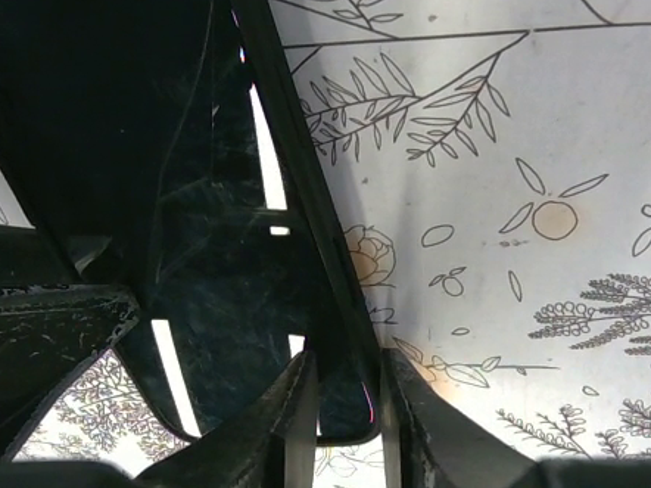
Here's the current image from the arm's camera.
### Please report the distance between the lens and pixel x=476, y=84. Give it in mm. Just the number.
114

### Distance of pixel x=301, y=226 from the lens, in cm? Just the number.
14

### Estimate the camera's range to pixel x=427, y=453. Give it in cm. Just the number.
8

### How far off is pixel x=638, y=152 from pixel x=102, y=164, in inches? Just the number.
5

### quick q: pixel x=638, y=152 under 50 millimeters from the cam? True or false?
False

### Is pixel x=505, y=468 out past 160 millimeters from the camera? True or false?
False

